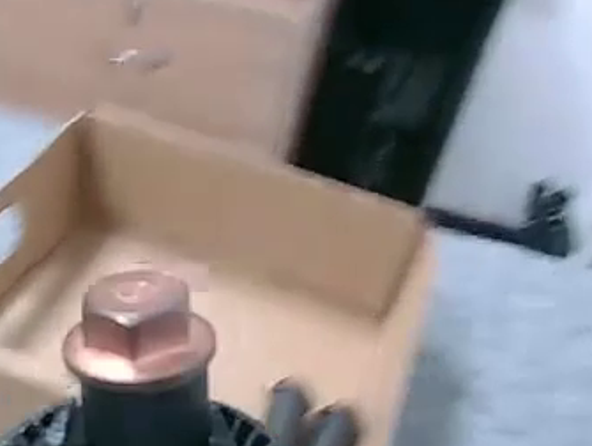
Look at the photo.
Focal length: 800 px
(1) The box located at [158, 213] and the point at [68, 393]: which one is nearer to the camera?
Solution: point at [68, 393]
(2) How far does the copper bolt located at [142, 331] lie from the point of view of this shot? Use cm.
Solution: 10.1
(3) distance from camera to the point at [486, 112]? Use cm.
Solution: 147.7
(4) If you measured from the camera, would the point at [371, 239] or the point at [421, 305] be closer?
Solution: point at [421, 305]
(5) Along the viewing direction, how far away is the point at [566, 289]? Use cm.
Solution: 47.0
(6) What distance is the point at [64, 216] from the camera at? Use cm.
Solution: 42.4
